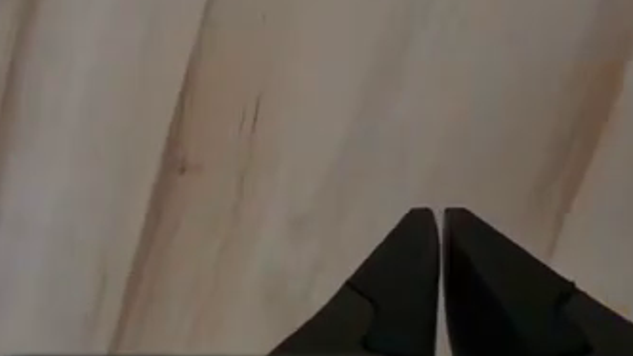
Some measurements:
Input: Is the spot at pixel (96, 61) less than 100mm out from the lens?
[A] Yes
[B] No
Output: B
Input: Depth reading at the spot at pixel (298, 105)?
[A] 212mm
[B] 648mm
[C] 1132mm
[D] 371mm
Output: A
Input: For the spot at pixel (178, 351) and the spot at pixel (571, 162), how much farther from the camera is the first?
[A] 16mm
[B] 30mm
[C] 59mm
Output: C
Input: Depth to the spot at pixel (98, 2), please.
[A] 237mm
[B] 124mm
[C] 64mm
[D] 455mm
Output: A
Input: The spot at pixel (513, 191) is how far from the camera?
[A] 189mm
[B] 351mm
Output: A
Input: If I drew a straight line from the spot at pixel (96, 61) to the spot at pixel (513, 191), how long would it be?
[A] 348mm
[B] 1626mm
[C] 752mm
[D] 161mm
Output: D
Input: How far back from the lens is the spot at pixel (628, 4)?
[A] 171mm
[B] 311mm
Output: A
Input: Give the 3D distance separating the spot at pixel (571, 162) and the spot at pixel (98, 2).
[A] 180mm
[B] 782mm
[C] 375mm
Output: A
